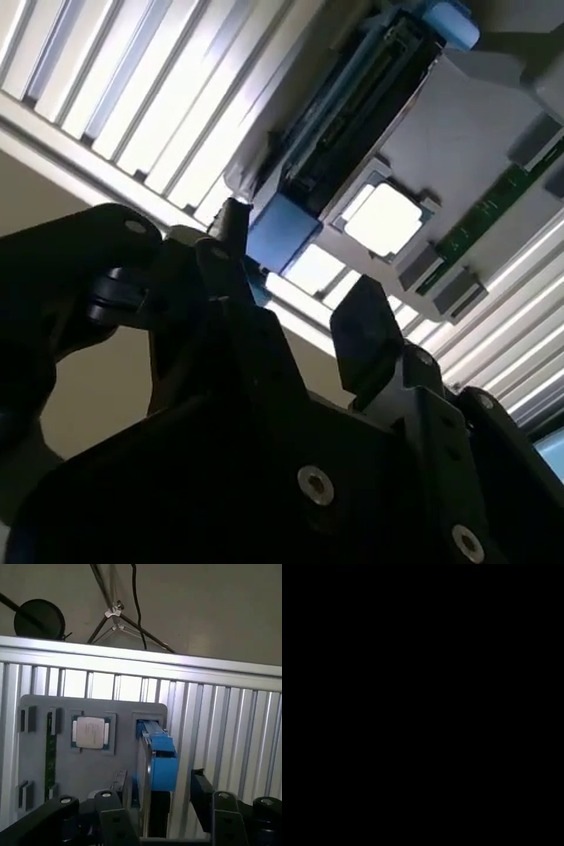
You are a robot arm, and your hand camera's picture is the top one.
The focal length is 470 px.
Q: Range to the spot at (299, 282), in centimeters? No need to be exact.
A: 36 cm.
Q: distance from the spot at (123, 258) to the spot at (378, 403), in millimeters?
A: 69 mm.
